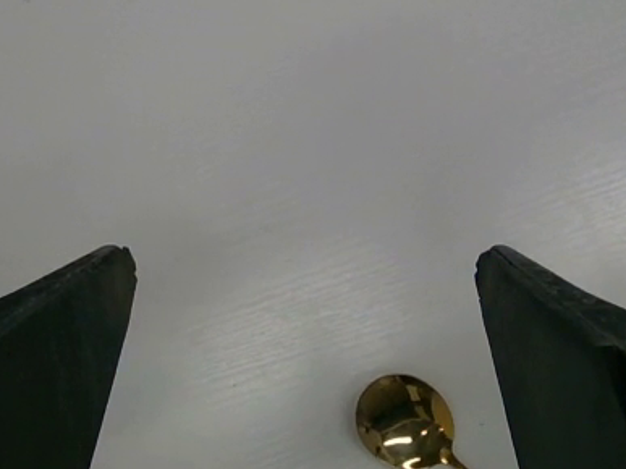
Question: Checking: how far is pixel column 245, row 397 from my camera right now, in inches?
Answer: 12.2 inches, roughly.

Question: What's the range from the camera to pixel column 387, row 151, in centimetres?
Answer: Estimated at 32.1 centimetres.

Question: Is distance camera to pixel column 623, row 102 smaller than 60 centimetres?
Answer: yes

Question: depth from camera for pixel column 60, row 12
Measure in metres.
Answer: Around 0.359 metres.

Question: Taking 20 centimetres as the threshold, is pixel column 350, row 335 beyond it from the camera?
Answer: yes

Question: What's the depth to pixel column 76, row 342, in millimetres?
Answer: 121 millimetres, roughly.

